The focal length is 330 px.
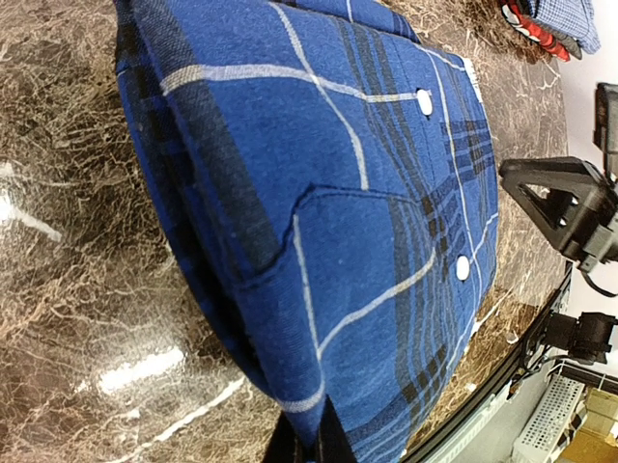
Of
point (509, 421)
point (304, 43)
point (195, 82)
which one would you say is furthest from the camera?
point (509, 421)

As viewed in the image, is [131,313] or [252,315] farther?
[131,313]

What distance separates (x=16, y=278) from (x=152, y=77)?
0.12 meters

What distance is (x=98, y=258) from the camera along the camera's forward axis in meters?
0.13

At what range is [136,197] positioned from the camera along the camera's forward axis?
13.9 centimetres

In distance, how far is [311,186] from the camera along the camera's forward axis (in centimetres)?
8.1

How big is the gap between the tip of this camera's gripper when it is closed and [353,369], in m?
0.02

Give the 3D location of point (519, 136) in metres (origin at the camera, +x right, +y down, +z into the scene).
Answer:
(0.266, -0.118, 0.332)

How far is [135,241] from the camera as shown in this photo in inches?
5.55

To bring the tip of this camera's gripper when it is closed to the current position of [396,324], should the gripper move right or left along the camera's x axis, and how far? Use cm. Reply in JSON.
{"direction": "right", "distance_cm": 3.0}

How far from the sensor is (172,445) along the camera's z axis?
0.16m

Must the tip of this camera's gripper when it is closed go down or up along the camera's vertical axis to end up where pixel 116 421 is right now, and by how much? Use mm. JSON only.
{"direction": "down", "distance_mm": 49}

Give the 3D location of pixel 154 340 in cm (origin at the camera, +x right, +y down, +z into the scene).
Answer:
(-7.4, 5.4, 15.1)

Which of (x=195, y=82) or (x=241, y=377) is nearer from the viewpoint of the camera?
(x=195, y=82)

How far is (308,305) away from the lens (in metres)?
0.08

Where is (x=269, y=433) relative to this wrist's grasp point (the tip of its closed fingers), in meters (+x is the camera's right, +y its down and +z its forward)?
(-0.023, 0.083, 0.105)

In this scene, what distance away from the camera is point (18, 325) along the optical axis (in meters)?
0.11

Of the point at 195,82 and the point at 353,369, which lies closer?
the point at 195,82

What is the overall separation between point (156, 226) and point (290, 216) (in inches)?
3.77

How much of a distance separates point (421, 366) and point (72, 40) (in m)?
0.21

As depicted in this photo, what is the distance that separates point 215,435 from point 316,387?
0.15m

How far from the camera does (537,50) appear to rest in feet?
1.20

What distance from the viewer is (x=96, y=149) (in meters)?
0.12

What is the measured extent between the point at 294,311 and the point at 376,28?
0.19 metres

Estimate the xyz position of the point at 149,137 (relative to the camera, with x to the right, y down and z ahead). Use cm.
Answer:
(-3.6, -2.2, 7.0)

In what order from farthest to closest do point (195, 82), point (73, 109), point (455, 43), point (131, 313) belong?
point (455, 43), point (131, 313), point (73, 109), point (195, 82)

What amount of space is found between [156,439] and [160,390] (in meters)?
0.04
